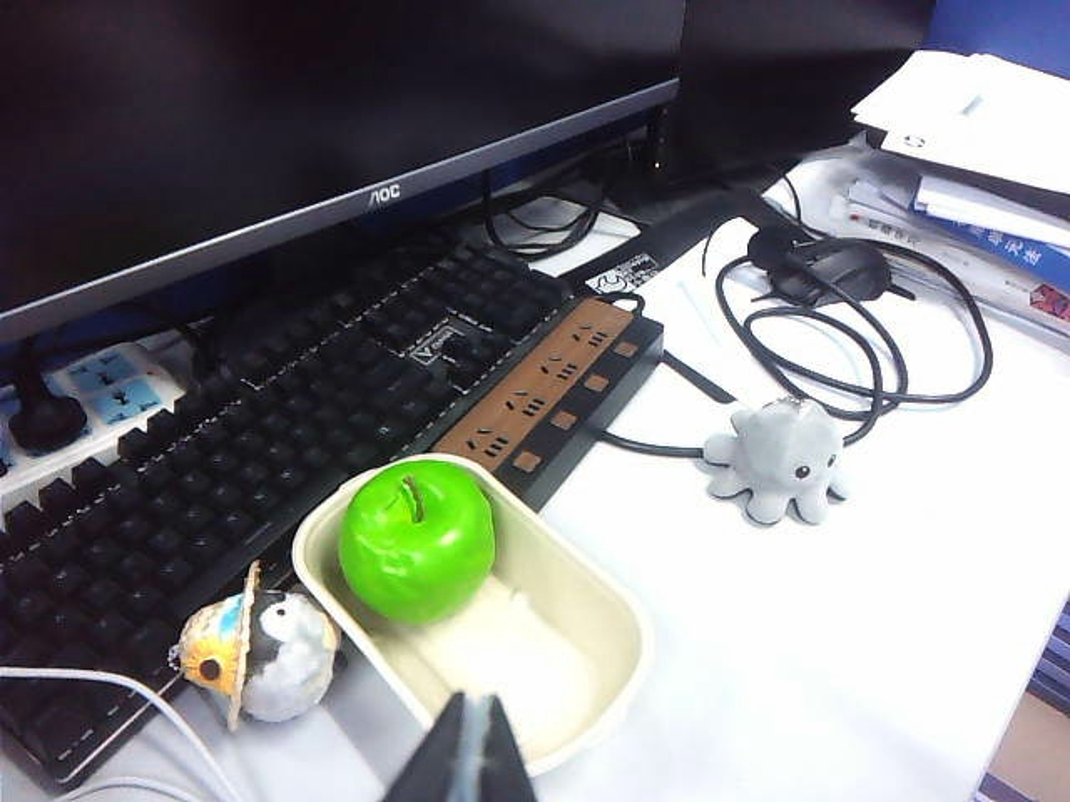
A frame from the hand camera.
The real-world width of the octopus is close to 8.4 cm.
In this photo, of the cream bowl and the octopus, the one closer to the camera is the cream bowl.
